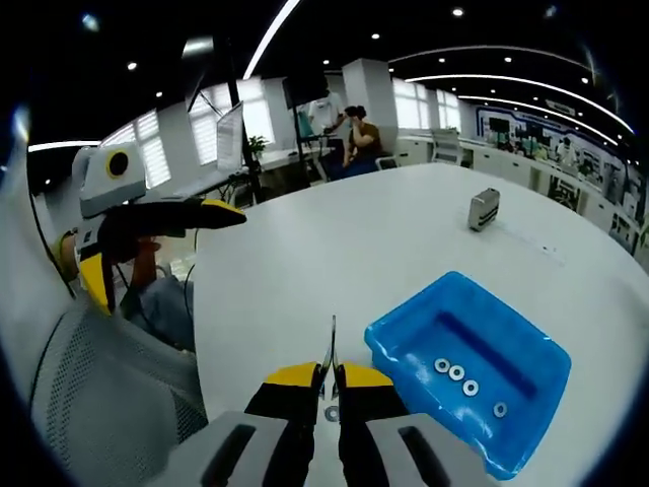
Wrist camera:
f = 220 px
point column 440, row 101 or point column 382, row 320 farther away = Point column 440, row 101.
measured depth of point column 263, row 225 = 481 mm.
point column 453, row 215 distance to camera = 406 mm.
